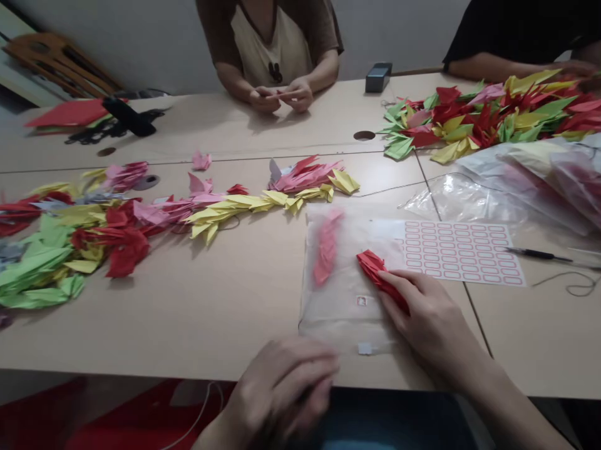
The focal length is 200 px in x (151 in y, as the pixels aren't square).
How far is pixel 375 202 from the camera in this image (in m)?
0.34

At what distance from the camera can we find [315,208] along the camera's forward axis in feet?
1.12

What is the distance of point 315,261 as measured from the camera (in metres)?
0.28

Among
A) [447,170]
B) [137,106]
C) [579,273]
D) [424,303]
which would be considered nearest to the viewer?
[424,303]

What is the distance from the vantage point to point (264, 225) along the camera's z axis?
1.204 feet

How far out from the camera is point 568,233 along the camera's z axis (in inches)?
9.04

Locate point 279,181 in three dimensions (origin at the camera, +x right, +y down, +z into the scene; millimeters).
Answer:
(-38, -113, 399)

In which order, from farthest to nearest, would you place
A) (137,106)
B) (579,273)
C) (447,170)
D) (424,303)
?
(137,106)
(447,170)
(579,273)
(424,303)

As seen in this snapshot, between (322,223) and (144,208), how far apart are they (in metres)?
0.36

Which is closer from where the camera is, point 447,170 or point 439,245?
point 439,245

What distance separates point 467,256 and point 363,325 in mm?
196

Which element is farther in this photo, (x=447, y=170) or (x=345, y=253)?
(x=447, y=170)

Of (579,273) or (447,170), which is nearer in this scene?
(579,273)

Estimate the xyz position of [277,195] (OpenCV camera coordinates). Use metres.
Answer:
(-0.040, -0.071, 0.376)

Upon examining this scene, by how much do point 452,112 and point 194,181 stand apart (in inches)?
23.40

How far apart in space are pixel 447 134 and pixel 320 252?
0.43m

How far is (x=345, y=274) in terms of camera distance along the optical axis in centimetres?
27.2

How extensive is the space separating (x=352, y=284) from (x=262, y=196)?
0.872ft

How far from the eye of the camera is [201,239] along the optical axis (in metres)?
0.38

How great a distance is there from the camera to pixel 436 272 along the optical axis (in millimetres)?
248

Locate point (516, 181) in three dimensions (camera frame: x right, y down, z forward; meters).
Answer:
(0.360, -0.097, 0.276)

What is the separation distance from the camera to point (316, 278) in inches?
10.55

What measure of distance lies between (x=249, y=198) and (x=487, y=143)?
0.49 m
